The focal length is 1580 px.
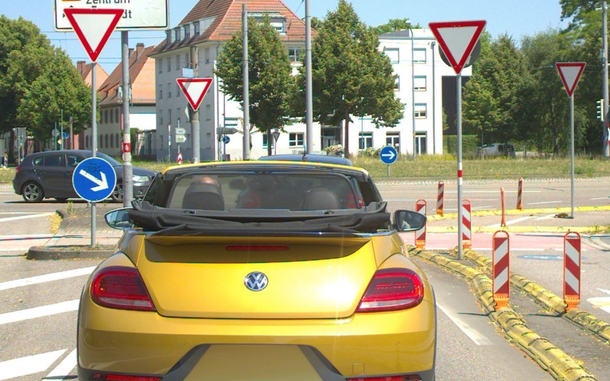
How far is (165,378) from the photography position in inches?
282

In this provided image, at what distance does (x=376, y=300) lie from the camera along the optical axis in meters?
7.36

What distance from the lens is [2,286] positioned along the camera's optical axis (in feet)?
57.1

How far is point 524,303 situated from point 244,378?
8907 mm

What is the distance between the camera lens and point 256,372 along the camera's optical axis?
714 centimetres

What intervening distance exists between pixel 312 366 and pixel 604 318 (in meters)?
6.98

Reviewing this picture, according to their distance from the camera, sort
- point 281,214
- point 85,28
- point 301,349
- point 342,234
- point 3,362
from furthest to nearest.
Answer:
point 85,28 → point 3,362 → point 281,214 → point 342,234 → point 301,349

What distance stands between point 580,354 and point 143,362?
17.8ft

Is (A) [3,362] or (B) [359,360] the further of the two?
(A) [3,362]

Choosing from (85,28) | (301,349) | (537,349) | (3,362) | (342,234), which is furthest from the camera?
(85,28)

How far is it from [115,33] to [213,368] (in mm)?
14471

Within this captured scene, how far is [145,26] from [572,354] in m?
15.4

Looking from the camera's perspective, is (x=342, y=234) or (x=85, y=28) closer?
(x=342, y=234)

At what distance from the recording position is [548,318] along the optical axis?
14.4 m

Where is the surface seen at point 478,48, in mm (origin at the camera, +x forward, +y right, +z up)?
(21404, 2351, 1918)

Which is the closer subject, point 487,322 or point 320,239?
point 320,239

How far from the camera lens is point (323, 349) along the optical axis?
23.5ft

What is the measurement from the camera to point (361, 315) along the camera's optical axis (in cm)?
731

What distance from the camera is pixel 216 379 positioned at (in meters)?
7.27

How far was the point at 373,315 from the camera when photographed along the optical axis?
24.0 feet

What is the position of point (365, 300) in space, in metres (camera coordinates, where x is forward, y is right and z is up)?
(7.35, 0.28, -0.51)

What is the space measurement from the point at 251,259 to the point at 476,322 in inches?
267

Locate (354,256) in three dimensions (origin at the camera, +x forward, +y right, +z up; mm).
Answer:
(7497, 235, -312)
